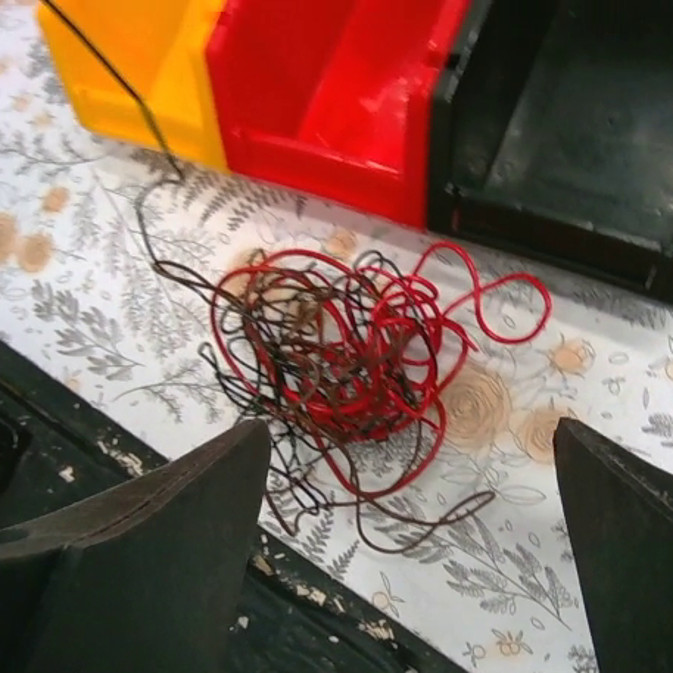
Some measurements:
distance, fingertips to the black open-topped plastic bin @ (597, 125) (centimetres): 21.8
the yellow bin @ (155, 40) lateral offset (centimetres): 16.8 to the left
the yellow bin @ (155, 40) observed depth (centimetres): 36.9
